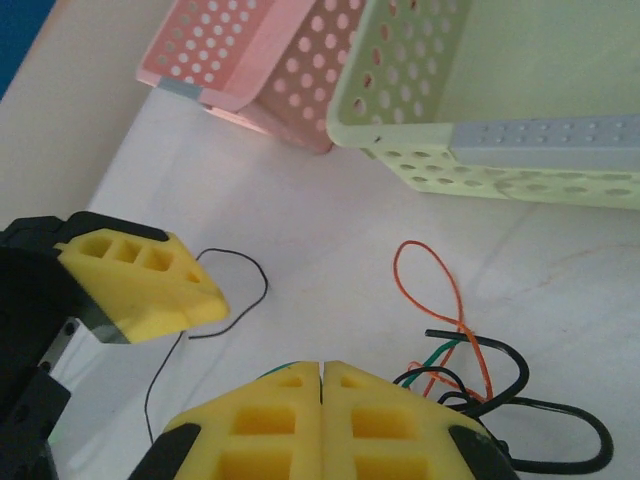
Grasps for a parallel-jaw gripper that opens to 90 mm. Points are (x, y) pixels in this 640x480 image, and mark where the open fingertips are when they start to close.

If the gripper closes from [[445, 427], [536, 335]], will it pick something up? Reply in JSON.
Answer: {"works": false, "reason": "slips"}

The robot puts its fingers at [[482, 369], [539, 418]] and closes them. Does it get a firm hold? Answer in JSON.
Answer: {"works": true}

